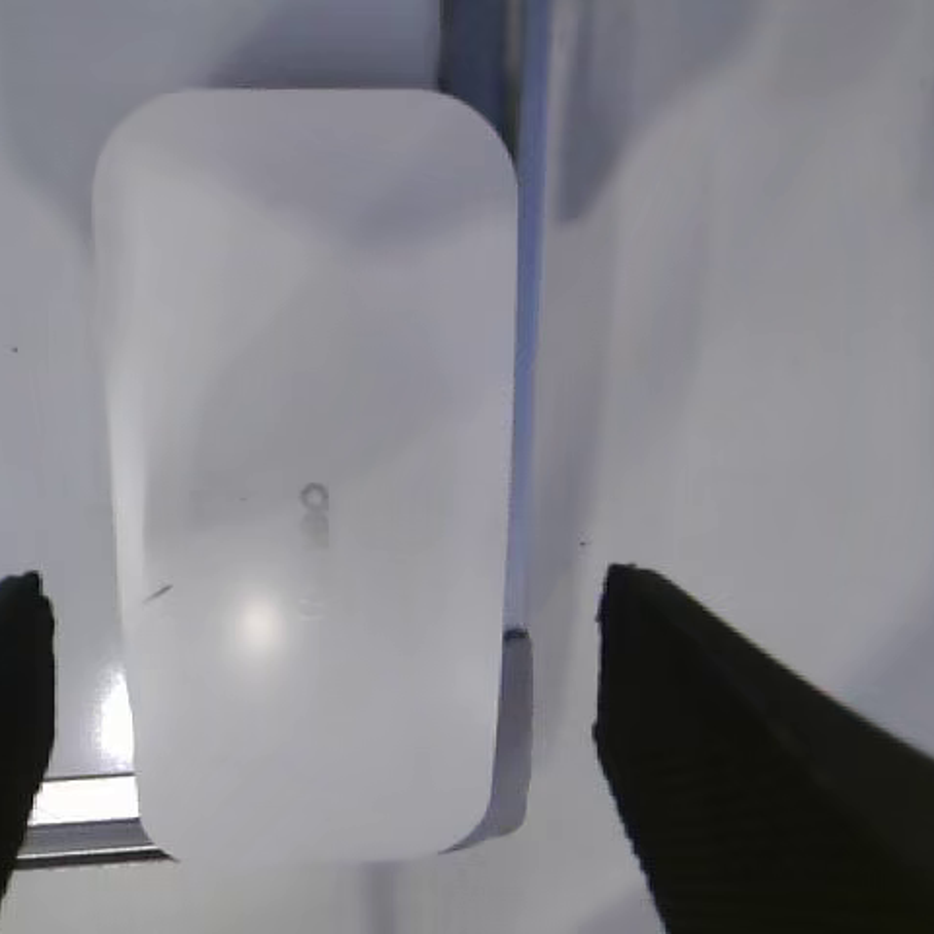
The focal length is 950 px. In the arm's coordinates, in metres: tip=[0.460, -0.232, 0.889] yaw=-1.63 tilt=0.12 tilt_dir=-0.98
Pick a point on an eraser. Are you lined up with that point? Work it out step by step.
Eraser: at (306, 469)
Going straight down, the gripper lands at: (304, 539)
Gap right in the image ≈ 0.000 m
Gap up in the image ≈ 0.011 m
Image right, in the arm's axes = (cos(yaw), sin(yaw)) = (cos(-1.63), sin(-1.63)) = (-0.059, -0.998)
Image up, in the arm's axes = (-sin(yaw), cos(yaw)) = (0.998, -0.059)
Move = gap right * image right + gap up * image up = 0.000 * (-0.059, -0.998) + 0.011 * (0.998, -0.059) = (0.011, -0.001) m
New position = tip + move = (0.460, -0.232) + (0.011, -0.001) = (0.471, -0.233) m
Distance to move = sqrt(0.011^2 + (-0.001)^2) = 0.011 m
Lined up (within 0.02 m)? 0.011 < 0.02, so yes
